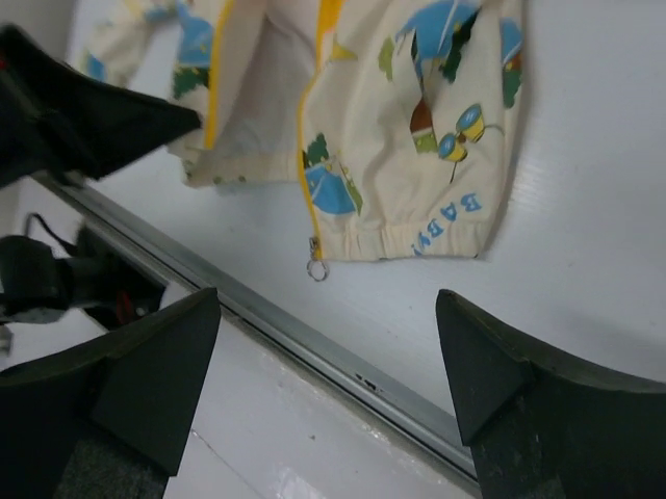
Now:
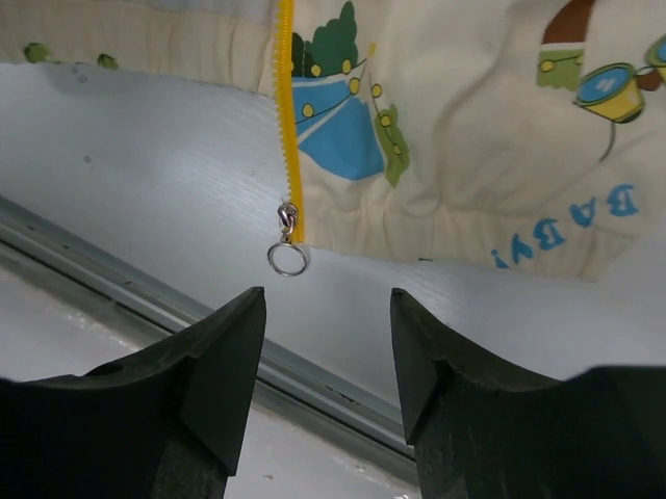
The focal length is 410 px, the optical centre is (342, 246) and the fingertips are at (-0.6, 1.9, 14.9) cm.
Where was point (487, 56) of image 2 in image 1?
[380, 143]
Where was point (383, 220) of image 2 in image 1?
[357, 237]
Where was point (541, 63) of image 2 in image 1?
[416, 142]
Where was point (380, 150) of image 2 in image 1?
[351, 199]
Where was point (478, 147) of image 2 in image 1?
[393, 188]
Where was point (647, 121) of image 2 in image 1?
[468, 157]
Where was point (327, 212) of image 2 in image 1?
[328, 236]
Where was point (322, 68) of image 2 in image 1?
[312, 161]
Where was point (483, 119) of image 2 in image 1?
[392, 173]
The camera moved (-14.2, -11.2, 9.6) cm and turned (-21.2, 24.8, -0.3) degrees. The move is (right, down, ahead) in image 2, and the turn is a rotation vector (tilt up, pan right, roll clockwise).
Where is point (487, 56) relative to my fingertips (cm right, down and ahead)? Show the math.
Match in image 1: (380, 143)
Lens distortion: small
Corrected for the turn = (380, 143) rotated by (21.2, -24.8, 0.3) degrees = (185, -61)
Shift in x = 185 - 487 = -302 px
Pixels from centre = 185 - 342 = -157 px
Depth = (focal length * move right - pixels from centre * move ahead) / shift = (410 * (-14.2) - (-157) * 9.6) / (-302) = (-5822 - (-1507.2)) / (-302) = -4314.8 / (-302) = 14.3 cm
Right of the camera = (x - centre x) * depth / focal length = (487 - 342) * 14.3 / 410 = 5.1 cm
Down from the camera = (y - centre y) * depth / focal length = (56 - 246) * 14.3 / 410 = -6.6 cm
From the fingertips = (right, down, depth) - fingertips = (5.1, -6.6, 14.3) - (-0.6, 1.9, 14.9) = (5.7, -8.5, -0.6) cm
Would the fingertips close on that exact spot? no
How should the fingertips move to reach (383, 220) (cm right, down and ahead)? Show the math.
Match in image 1: (357, 237)
Lens distortion: small
Corrected for the turn = (357, 237) rotated by (21.2, -24.8, 0.3) degrees = (162, 65)
Shift in x = 162 - 383 = -221 px
Pixels from centre = 162 - 342 = -180 px
Depth = (focal length * move right - pixels from centre * move ahead) / shift = (410 * (-14.2) - (-180) * 9.6) / (-221) = (-5822 - (-1728)) / (-221) = -4094 / (-221) = 18.5 cm
Right of the camera = (x - centre x) * depth / focal length = (383 - 342) * 18.5 / 410 = 1.9 cm
Down from the camera = (y - centre y) * depth / focal length = (220 - 246) * 18.5 / 410 = -1.2 cm
From the fingertips = (right, down, depth) - fingertips = (1.9, -1.2, 18.5) - (-0.6, 1.9, 14.9) = (2.5, -3.1, 3.6) cm
Would the fingertips close on that exact spot? no
